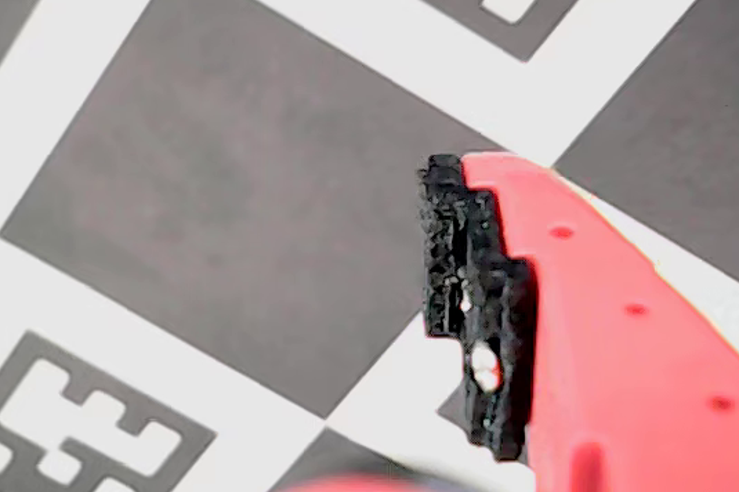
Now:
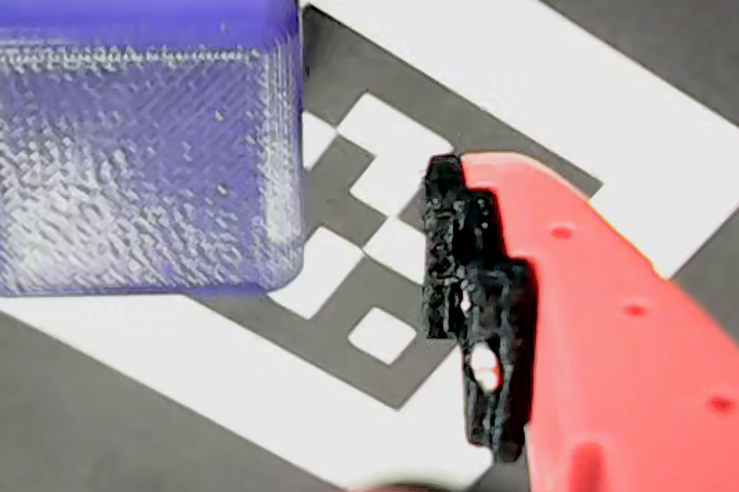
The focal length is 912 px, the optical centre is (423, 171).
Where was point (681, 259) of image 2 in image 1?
[645, 46]
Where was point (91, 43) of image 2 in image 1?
out of view
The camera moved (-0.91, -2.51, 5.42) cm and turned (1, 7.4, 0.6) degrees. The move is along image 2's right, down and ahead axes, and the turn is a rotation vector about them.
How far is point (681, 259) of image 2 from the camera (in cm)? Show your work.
In image 1: (645, 46)
Lens distortion: small
Without the rotation = (645, 46) rotated by (-1, -7.4, -0.6) degrees = (522, 63)
Disparity in y = 63 − 259 = -196 px
Pixels from centre = 63 − 171 = -108 px
Depth = (focal length × move down − pixels from centre × move ahead) ÷ disparity = (912 × (-2.51) − (-108) × 5.42) ÷ (-196) = (-2289.12 − (-585.36)) ÷ (-196) = -1703.76 ÷ (-196) = 8.7 cm
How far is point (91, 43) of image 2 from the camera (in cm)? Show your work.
In image 1: out of view, so can't triangulate
Estimated depth ≈ 6.0 cm
